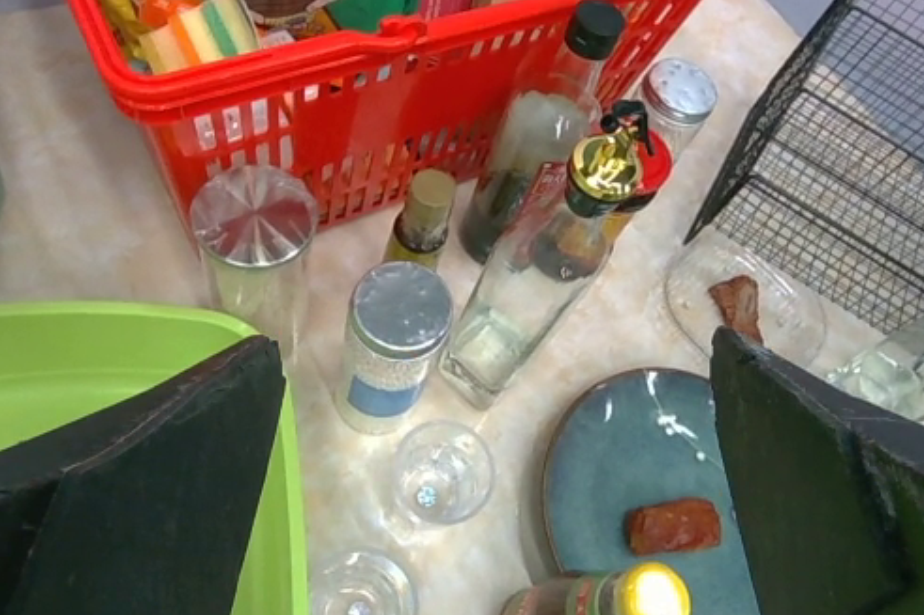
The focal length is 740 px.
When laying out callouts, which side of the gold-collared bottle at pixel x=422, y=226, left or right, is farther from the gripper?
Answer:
Left.
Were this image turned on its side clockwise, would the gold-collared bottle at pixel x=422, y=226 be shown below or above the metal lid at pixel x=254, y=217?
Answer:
Below.
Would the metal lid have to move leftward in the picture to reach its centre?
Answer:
No.
